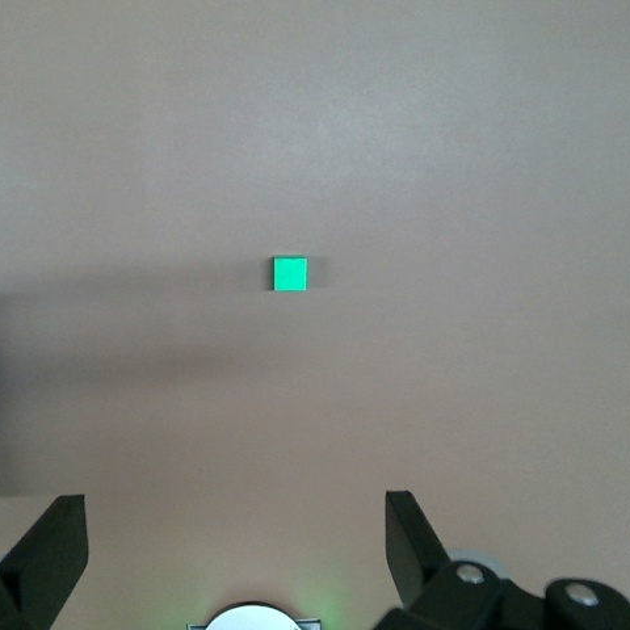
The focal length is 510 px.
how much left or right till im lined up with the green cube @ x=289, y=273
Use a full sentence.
The lateral move that lines the hand up with the green cube @ x=289, y=273 is 3.5 centimeters to the right.

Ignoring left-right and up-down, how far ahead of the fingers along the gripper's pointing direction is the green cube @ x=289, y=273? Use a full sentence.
Depth-wise, along the approach, the green cube @ x=289, y=273 lies in front of the fingers by 40.8 centimeters.

